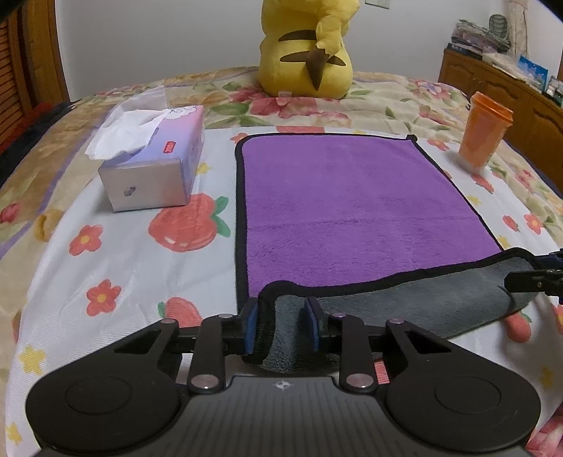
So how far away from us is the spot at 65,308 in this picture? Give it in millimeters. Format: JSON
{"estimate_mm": 155}

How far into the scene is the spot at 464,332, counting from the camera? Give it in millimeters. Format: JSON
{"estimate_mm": 163}

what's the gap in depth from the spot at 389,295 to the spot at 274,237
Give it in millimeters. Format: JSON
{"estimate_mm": 50}

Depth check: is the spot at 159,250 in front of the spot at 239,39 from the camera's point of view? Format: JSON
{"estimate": true}

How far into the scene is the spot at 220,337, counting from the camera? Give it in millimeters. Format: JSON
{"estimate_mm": 81}

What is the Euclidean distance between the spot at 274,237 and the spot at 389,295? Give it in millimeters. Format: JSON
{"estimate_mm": 105}

